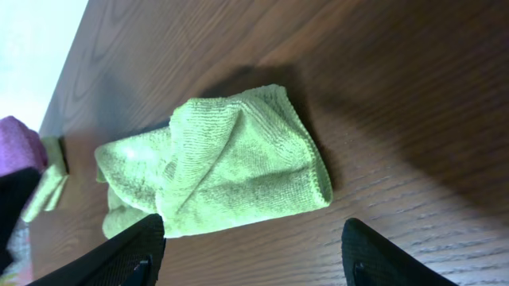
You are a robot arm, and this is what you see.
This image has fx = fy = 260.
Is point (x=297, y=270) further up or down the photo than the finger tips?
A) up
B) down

B) down

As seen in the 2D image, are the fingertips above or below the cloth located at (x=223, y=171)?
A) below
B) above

A) below

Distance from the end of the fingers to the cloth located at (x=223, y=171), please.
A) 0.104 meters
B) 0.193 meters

A) 0.104 meters

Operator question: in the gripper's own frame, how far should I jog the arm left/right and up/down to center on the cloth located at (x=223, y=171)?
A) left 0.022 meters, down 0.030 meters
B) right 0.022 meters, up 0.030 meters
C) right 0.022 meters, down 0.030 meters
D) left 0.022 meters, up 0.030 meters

A) left 0.022 meters, down 0.030 meters

